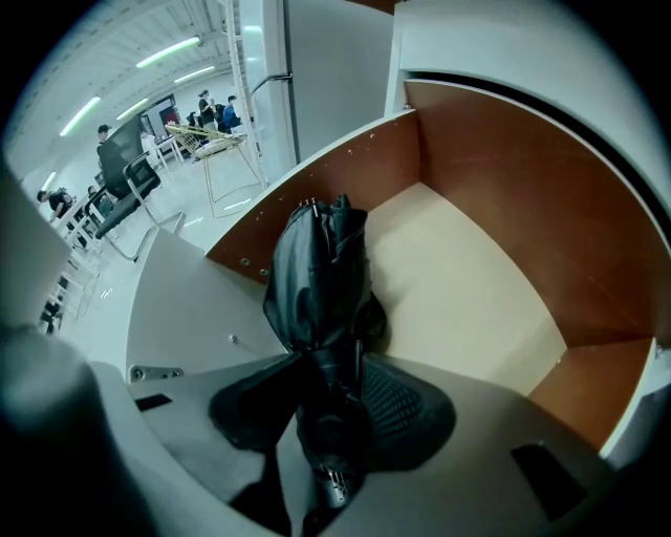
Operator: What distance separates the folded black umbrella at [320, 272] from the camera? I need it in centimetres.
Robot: Roughly 9.8 cm.
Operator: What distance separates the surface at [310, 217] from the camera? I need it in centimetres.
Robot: Roughly 10.3 cm.
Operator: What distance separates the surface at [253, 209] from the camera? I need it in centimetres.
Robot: Roughly 13.2 cm.
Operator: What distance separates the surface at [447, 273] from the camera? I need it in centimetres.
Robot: Roughly 13.5 cm.
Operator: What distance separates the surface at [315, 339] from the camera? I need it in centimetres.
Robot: Roughly 9.8 cm.
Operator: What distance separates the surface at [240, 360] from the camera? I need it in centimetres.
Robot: Roughly 11.6 cm.
